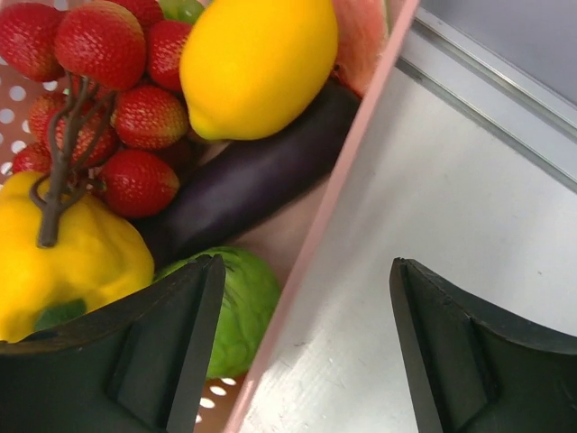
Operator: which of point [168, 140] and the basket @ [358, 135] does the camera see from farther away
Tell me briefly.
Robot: Point [168, 140], by depth.
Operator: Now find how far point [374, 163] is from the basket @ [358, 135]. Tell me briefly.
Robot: About 8.2 cm, straight-line.
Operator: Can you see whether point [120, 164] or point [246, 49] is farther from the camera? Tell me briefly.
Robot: Point [120, 164].
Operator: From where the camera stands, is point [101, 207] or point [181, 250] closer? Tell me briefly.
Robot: Point [101, 207] is nearer.
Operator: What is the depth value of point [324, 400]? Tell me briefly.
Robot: The camera is 24.0 cm from point [324, 400].
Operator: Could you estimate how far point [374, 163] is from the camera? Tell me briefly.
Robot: Depth: 25.3 cm.
